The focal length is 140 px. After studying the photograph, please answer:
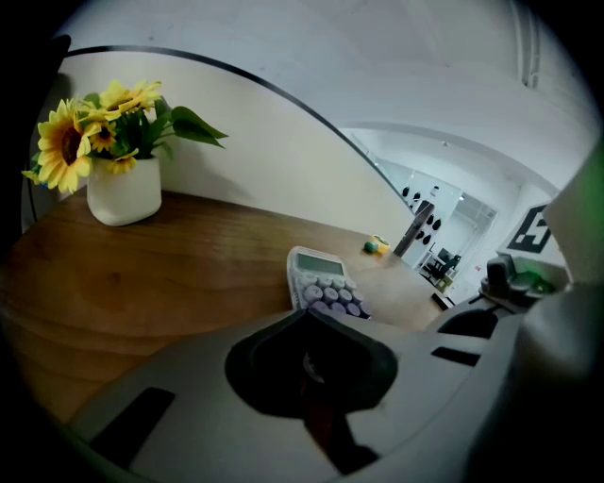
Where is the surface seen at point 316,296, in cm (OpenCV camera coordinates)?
(1.2, 5.7, 13.7)

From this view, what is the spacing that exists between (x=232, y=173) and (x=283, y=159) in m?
0.120

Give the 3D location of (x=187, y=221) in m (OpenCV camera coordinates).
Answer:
(-0.174, -0.028, 0.176)

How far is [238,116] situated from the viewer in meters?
0.211

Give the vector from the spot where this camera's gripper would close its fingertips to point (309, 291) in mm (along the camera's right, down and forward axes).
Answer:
(-3, 0, 32)

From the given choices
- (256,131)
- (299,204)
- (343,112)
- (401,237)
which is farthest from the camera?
(343,112)

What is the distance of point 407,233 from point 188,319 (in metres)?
1.754

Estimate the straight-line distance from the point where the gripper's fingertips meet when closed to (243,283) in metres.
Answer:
0.079

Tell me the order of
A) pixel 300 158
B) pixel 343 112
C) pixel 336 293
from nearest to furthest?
pixel 336 293, pixel 300 158, pixel 343 112

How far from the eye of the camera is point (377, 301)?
0.719ft

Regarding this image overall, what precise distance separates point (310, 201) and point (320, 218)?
78mm

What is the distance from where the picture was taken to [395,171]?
10.541ft

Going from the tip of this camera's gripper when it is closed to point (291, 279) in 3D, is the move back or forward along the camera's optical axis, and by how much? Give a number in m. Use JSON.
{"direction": "forward", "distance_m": 0.048}

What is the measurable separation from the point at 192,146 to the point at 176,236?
0.188m

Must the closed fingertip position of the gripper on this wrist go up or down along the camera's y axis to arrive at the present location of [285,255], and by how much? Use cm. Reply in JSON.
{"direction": "up", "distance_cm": 2.9}

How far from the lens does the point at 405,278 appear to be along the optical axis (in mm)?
389

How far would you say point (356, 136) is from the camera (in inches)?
122.69

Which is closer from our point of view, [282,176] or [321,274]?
[321,274]

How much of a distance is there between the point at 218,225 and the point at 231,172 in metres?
0.137

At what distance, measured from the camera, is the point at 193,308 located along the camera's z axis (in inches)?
3.66

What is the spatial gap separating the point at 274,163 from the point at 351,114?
2.937 m

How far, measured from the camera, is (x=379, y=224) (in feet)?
2.293

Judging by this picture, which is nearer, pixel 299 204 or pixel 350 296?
pixel 350 296

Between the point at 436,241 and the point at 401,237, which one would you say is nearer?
the point at 401,237

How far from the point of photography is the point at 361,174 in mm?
450

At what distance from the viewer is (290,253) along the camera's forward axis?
0.619 feet

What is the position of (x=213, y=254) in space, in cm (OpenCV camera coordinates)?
(-10.9, 1.7, 15.4)
